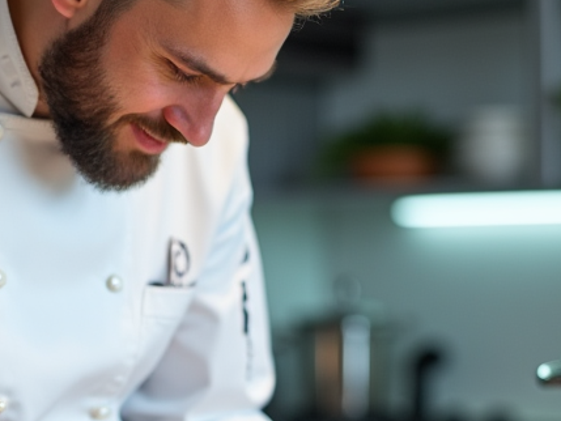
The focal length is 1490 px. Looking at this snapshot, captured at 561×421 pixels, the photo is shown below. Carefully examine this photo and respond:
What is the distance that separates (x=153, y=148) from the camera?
152 cm

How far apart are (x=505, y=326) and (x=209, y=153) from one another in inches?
76.6

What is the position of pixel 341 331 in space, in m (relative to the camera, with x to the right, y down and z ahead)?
(0.15, 0.29, 3.56)

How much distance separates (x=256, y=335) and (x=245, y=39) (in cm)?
53

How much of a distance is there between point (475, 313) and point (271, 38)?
228cm

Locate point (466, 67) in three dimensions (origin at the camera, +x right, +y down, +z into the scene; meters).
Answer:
(0.45, -0.35, 3.69)

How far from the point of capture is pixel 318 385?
142 inches

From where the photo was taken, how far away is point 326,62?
3685 mm

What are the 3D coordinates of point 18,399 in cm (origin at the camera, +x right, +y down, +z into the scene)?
(-27, 20, 153)

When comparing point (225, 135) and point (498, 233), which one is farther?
point (498, 233)

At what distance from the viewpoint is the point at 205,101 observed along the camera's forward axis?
4.84ft

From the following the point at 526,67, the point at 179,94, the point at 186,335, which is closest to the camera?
the point at 179,94

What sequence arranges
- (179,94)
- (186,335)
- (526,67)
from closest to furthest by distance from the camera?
(179,94), (186,335), (526,67)

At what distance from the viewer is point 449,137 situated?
138 inches

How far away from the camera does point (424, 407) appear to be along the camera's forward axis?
359 cm

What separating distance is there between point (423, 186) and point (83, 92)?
1929 mm

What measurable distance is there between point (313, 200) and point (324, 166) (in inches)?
7.0

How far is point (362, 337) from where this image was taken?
141 inches

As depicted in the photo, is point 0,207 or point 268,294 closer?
point 0,207

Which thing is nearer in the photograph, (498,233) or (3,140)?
(3,140)

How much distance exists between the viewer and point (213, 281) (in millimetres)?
1795

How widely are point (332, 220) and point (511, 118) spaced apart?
0.76 meters

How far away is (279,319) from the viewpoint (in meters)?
3.83
